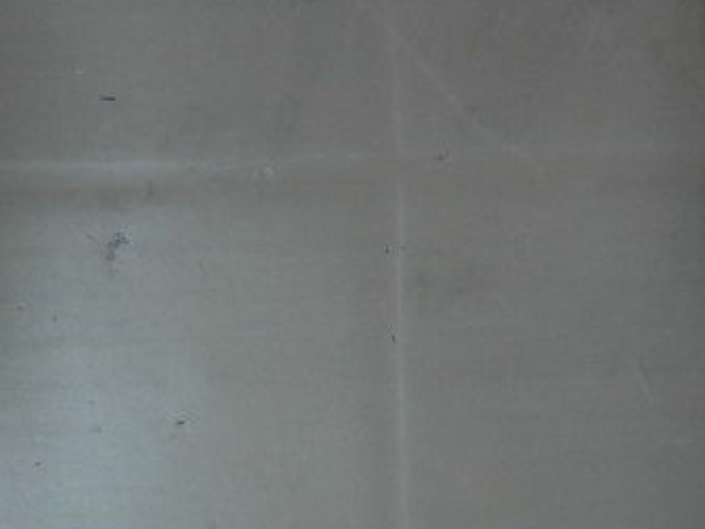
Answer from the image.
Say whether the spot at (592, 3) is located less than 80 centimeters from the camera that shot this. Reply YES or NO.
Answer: YES
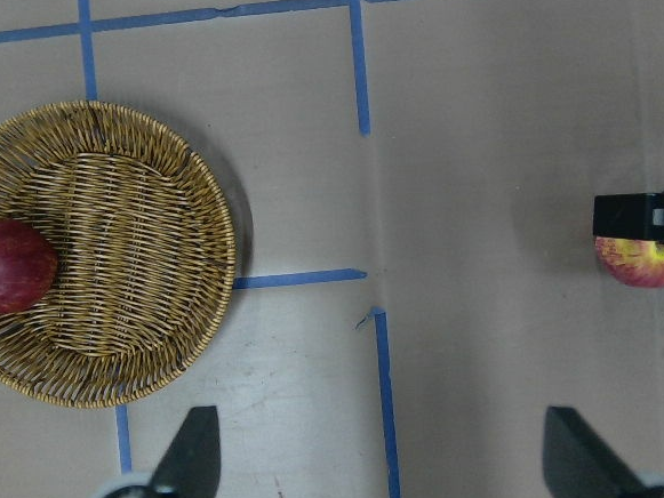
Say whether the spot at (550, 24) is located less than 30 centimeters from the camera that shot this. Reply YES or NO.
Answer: NO
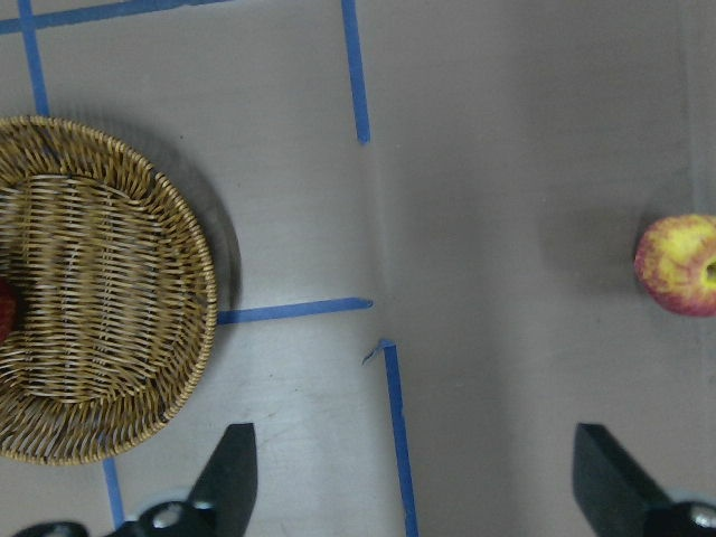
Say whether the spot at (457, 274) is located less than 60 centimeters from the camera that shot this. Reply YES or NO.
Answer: YES
